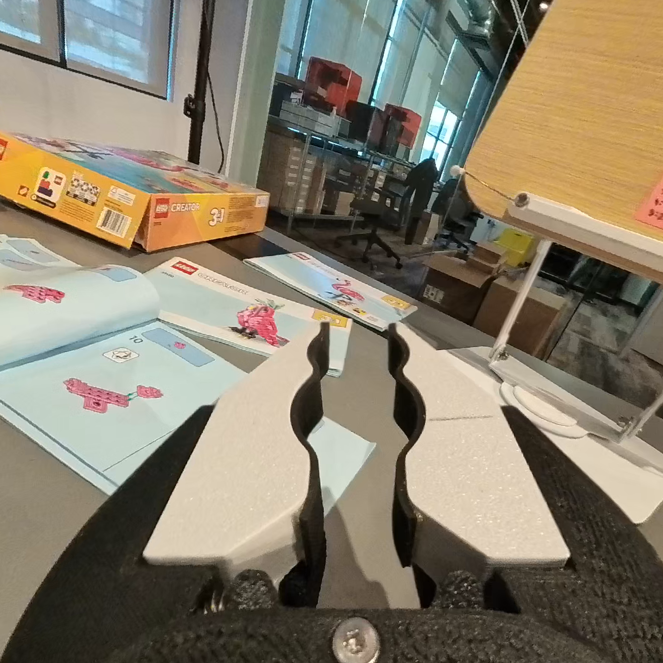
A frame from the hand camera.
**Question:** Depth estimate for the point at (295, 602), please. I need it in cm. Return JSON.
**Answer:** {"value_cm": 15.6}

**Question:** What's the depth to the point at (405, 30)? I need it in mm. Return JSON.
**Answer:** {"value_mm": 5216}

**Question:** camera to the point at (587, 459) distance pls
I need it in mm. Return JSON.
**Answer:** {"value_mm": 309}

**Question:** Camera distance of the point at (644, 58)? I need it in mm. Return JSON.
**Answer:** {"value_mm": 311}

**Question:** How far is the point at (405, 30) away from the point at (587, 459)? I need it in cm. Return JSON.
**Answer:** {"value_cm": 621.8}

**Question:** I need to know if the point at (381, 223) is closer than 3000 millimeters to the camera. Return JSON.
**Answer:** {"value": false}

